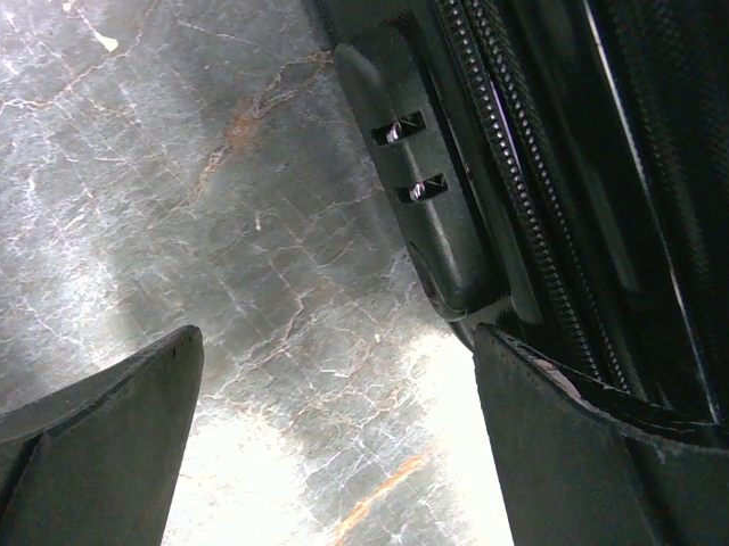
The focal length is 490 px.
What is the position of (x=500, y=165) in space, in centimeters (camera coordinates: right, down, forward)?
(3.6, -2.8, 13.2)

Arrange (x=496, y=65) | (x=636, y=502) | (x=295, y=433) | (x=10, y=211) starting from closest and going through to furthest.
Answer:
(x=636, y=502)
(x=496, y=65)
(x=10, y=211)
(x=295, y=433)

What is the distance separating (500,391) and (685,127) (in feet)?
0.23

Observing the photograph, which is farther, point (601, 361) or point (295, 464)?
point (295, 464)

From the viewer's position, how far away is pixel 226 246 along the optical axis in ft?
0.65

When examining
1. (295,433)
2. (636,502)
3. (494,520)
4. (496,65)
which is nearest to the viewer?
(636,502)

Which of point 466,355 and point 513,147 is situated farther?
point 466,355

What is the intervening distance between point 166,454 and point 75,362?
0.10 m

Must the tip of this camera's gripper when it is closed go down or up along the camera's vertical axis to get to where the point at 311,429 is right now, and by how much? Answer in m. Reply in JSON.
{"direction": "down", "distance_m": 0.050}

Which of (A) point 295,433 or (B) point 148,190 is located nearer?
(B) point 148,190

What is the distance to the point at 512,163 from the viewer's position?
129 mm

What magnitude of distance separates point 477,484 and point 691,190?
0.18 m

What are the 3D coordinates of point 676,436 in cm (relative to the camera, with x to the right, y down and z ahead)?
(4.4, 2.3, 7.2)

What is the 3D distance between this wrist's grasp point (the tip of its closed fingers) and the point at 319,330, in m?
0.06

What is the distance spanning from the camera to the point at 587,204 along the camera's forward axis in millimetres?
123

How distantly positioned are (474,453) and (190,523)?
0.13 m

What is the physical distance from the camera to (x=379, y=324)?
218 millimetres

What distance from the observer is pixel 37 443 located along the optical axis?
6.8 cm

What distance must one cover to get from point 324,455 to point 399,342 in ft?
0.20

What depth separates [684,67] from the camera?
10.0cm

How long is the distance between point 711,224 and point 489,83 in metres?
0.06

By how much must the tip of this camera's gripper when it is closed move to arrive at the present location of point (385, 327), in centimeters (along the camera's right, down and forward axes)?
(1.8, 0.5, 7.0)

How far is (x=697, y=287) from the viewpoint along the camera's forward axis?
0.12m

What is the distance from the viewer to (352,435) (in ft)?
0.73

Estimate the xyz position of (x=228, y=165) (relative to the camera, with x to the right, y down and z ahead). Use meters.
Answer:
(-0.054, -0.043, 0.193)

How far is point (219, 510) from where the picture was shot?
211 mm

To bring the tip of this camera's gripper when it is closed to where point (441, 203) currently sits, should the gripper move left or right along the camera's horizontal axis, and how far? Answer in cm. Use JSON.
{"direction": "right", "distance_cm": 3.1}
